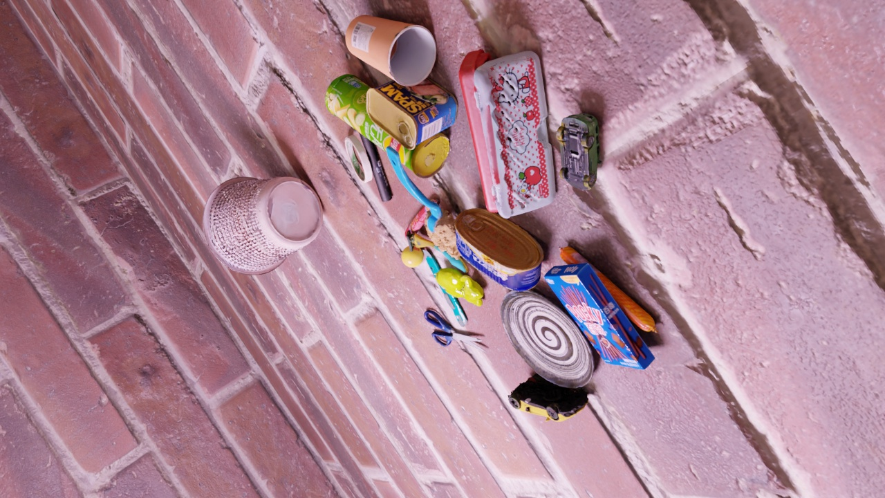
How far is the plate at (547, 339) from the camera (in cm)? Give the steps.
Endpoints: (506, 294), (588, 383)
Real size ≈ 18.5 cm
Apparent size = √((588 − 506)² + (383 − 294)²) = 121 px
Focal length ≈ 630 px
Distance = focal length × real size / apparent size = 630 × 18.5 / 121 = 96.3 cm
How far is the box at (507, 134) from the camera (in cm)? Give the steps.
Endpoints: (481, 50), (509, 217)
Real size ≈ 20.7 cm
Apparent size = √((509 − 481)² + (217 − 50)²) = 169 px
Distance = focal length × real size / apparent size = 630 × 20.7 / 169 = 77.2 cm
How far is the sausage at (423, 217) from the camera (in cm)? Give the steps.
Endpoints: (433, 198), (409, 236)
Real size ≈ 7.5 cm
Apparent size = √((433 − 409)² + (236 − 198)²) = 45 px
Distance = focal length × real size / apparent size = 630 × 7.5 / 45 = 105.0 cm
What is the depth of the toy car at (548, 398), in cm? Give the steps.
Endpoints: (514, 388), (582, 410)
Real size ≈ 11.3 cm
Apparent size = √((582 − 514)² + (410 − 388)²) = 71 px
Distance = focal length × real size / apparent size = 630 × 11.3 / 71 = 100.3 cm
